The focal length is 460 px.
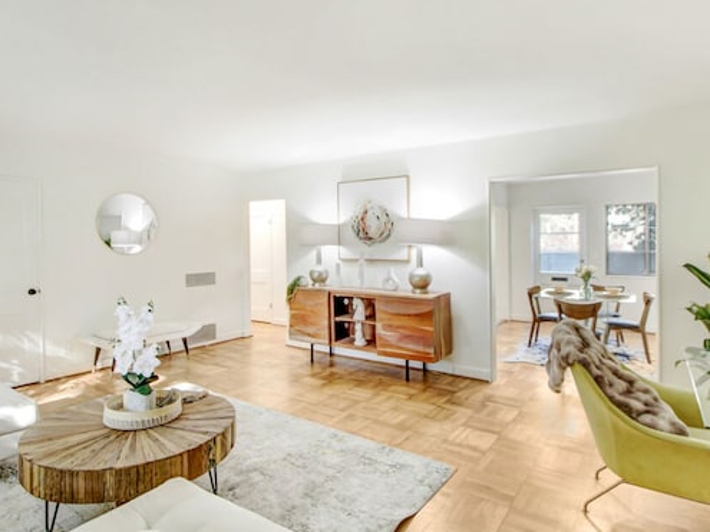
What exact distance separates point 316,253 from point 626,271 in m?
4.80

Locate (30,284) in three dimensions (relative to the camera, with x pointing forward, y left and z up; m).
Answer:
(4.22, 3.16, -0.18)

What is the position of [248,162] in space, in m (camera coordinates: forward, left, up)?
(5.67, 1.34, 1.29)

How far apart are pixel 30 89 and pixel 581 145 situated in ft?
14.0

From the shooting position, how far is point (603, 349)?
8.35 feet

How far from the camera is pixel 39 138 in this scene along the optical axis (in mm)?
4250

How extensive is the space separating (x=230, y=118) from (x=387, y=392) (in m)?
2.77

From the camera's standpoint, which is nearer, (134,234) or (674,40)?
(674,40)

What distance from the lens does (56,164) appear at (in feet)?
14.5

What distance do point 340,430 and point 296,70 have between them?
2443 millimetres

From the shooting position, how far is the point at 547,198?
7.70 m

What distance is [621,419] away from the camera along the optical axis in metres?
2.19

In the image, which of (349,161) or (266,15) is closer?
(266,15)

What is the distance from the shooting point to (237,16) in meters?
2.09

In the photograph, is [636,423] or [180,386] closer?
[636,423]

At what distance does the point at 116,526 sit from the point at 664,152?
172 inches

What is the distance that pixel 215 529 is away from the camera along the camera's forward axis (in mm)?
1458

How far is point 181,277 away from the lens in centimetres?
560

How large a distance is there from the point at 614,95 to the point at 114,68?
10.8 feet

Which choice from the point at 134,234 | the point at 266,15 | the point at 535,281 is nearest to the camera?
the point at 266,15

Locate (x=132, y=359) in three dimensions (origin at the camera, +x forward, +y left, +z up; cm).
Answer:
(224, 114, -48)

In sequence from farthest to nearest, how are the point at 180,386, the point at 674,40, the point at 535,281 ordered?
the point at 535,281, the point at 180,386, the point at 674,40

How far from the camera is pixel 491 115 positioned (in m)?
3.74
